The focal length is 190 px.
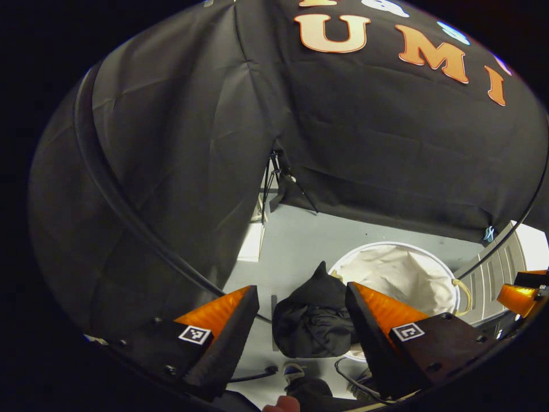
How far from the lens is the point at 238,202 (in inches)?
34.13

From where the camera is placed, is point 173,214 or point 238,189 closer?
point 173,214

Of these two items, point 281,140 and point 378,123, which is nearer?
point 378,123

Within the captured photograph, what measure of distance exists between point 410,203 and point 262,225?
2.765 ft

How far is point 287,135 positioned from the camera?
875 millimetres

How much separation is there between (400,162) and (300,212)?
64.8 cm

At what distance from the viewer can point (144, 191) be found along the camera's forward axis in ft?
1.576

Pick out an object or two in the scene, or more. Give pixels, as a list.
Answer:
- dark clothes [314,315]
- laundry hamper [400,268]

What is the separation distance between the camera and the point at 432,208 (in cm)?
72.0

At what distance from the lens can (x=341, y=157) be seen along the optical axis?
2.706 feet

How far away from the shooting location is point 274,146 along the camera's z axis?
2.964ft

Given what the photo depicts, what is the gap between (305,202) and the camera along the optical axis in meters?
1.090

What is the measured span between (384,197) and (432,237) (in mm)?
443

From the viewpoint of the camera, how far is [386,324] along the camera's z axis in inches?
2.70

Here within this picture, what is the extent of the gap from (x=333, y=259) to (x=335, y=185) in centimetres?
44.7

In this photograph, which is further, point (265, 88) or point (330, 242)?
point (330, 242)

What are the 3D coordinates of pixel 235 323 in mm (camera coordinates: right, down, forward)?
(-27, 82, 91)

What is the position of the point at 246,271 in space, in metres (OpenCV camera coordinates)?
(-0.155, 0.382, 0.887)
